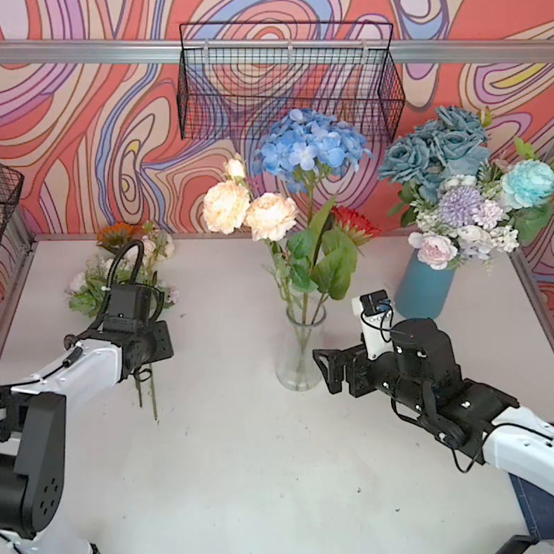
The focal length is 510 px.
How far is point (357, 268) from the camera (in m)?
0.801
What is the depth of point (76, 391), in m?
0.567
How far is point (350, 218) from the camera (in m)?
0.779
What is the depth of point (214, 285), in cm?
112.7
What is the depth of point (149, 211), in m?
1.232
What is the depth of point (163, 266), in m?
1.178
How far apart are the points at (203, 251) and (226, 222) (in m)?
0.489
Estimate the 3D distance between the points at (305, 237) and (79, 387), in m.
0.373
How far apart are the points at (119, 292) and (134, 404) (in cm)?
29.0
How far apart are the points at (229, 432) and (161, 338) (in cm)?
21.3
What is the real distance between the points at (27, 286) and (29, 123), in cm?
34.7
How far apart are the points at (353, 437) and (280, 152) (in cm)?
51.8
